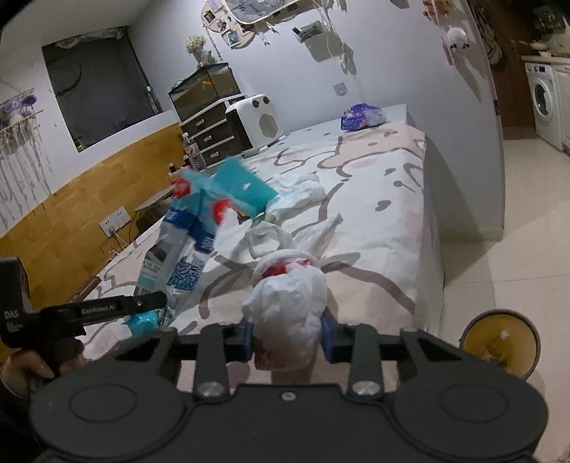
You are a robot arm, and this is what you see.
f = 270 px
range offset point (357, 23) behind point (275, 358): 0.671 m
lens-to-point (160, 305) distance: 0.248 m
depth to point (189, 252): 0.278 m
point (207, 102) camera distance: 1.097 m
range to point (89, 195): 1.009 m
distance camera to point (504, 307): 0.795 m
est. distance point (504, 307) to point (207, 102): 1.610 m
